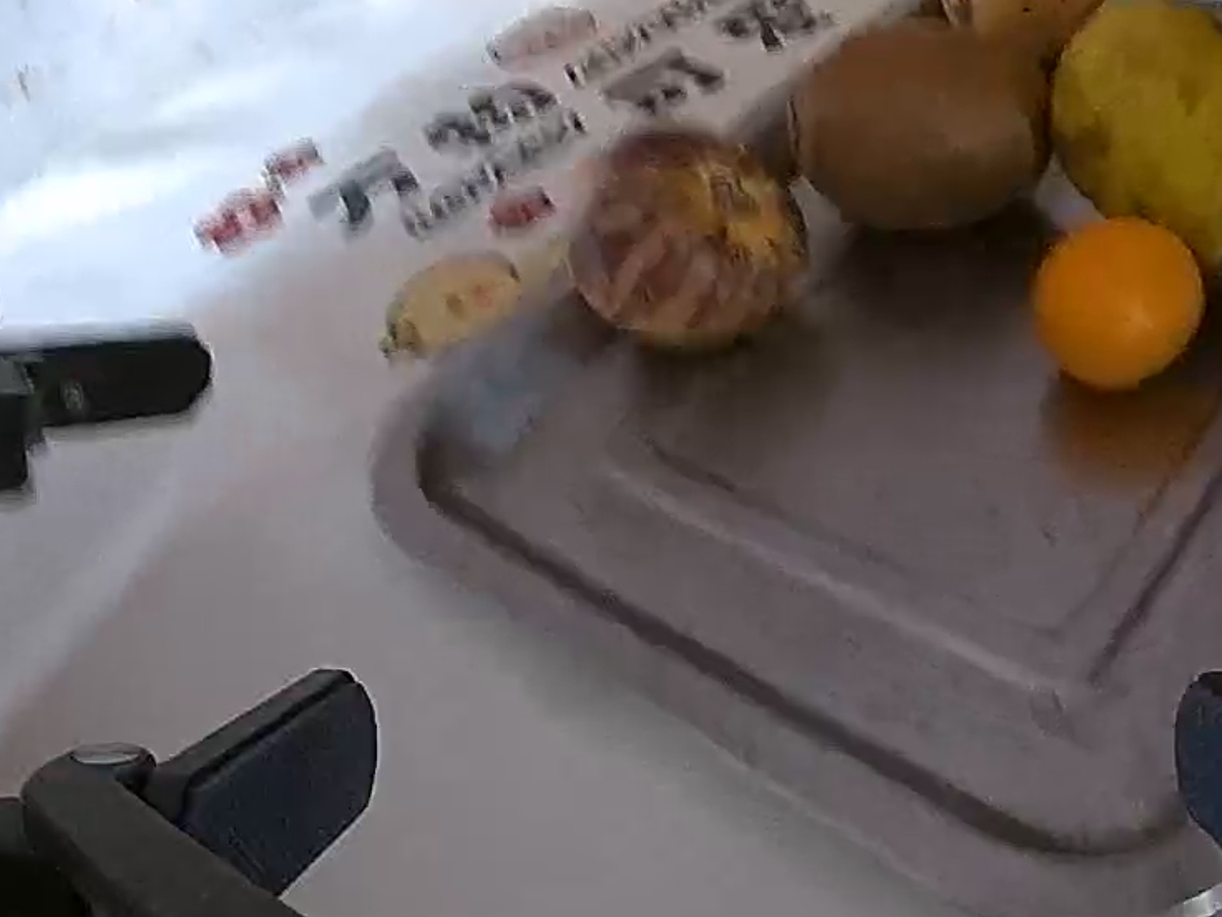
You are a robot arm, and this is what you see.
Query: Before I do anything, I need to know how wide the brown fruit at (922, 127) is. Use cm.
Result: 5.8 centimetres
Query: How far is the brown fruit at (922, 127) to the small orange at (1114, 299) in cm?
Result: 6.6 centimetres
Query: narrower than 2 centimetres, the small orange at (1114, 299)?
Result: No
